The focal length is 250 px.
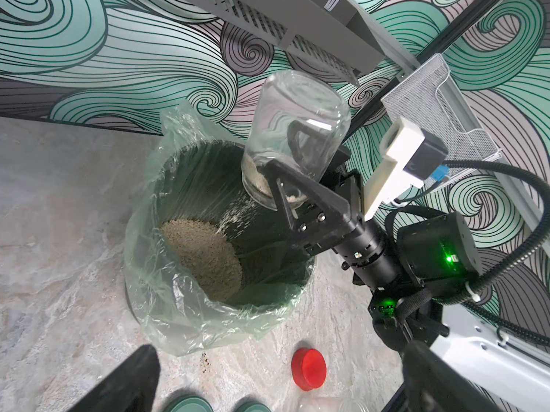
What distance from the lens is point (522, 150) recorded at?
21.20 inches

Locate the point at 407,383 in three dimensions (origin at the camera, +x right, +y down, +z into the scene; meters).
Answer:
(0.049, 0.062, 0.089)

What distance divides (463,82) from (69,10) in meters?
0.799

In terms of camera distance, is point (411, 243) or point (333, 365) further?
point (333, 365)

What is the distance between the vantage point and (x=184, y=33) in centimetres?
43.9

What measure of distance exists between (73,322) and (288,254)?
310 mm

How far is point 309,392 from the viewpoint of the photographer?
1.593 ft

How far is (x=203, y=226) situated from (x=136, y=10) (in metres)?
0.329

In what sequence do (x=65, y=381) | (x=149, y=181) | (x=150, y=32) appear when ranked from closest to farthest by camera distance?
1. (x=149, y=181)
2. (x=65, y=381)
3. (x=150, y=32)

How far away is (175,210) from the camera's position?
39.5cm

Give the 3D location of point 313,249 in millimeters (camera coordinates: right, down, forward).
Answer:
(39, 40, 241)

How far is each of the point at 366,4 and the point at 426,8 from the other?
16.7 cm

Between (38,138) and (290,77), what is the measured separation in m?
0.459

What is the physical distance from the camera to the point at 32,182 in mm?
394

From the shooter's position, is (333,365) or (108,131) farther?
(333,365)

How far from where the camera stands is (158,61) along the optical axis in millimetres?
460

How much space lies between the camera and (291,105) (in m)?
0.206

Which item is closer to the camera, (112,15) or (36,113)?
(112,15)

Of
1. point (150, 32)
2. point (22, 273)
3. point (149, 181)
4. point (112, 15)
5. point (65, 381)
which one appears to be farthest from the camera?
point (150, 32)

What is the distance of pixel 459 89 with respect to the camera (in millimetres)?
616

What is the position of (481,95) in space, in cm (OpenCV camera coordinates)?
(49.7, -24.8, 58.5)

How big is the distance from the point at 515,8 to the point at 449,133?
0.886ft

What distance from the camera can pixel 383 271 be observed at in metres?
0.276
